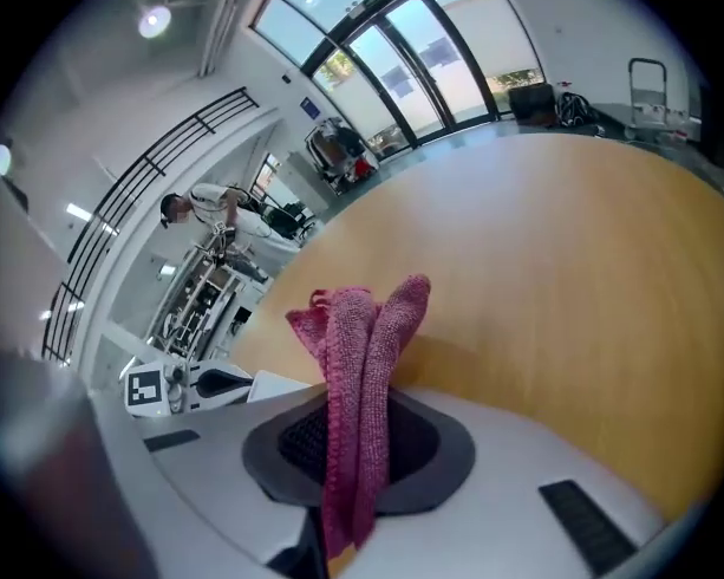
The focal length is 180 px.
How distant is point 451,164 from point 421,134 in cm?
364.7

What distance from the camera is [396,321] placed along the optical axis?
0.10 metres

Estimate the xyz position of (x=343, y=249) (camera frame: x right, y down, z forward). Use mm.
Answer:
(-34, -72, 320)

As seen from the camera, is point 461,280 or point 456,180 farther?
point 456,180

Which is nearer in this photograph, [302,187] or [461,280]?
[461,280]

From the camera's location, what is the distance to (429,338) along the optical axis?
0.12 metres

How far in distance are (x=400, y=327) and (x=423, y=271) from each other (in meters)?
0.09

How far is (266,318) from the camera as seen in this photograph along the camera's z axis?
15.76 inches

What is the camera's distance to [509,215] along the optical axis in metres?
0.13

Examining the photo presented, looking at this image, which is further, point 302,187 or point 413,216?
point 302,187

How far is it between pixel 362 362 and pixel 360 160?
394.6 centimetres

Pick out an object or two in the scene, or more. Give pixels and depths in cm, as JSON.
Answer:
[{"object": "folded pink cloth", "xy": [359, 337], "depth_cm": 9.4}]

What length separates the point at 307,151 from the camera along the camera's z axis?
3295 mm

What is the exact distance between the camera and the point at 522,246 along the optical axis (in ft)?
0.35

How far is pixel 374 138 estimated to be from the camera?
9.736 ft

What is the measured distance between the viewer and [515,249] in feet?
0.36

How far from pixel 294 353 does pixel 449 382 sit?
0.659 feet

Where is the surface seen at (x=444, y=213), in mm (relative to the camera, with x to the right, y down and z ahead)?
(98, -91, 193)
